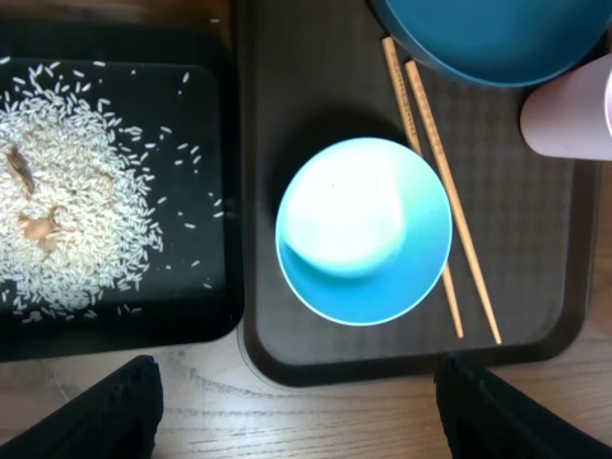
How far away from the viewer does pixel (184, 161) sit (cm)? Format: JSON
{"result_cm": 27.7}

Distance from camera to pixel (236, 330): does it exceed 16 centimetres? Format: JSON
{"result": true}

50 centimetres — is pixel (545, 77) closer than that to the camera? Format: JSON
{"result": true}

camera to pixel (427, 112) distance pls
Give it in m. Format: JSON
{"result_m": 0.315}

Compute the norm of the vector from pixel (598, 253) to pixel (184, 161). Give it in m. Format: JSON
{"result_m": 0.367}

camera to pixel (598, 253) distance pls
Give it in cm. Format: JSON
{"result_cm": 37.8}

